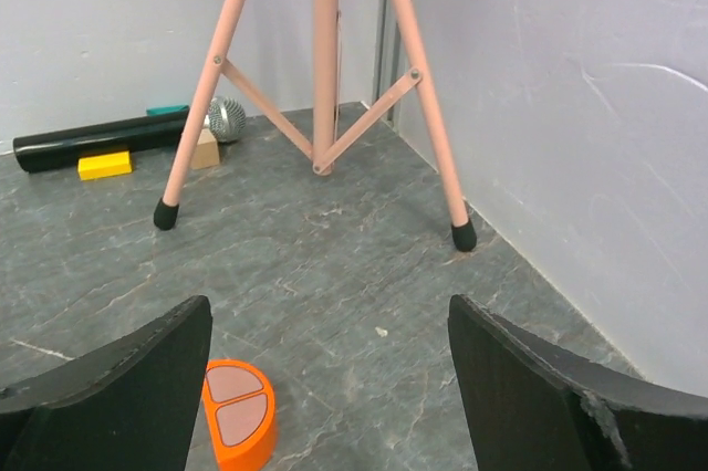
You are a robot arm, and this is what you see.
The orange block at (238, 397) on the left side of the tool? yes
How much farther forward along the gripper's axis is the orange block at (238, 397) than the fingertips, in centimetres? 2.4 centimetres
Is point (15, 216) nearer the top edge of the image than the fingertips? yes
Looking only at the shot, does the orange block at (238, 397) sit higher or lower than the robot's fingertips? lower
